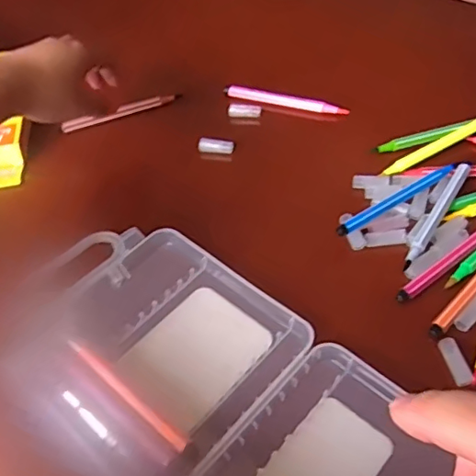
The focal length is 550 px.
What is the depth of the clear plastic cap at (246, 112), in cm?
53.8
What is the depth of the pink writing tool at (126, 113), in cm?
54.9
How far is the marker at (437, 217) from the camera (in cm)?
42.6
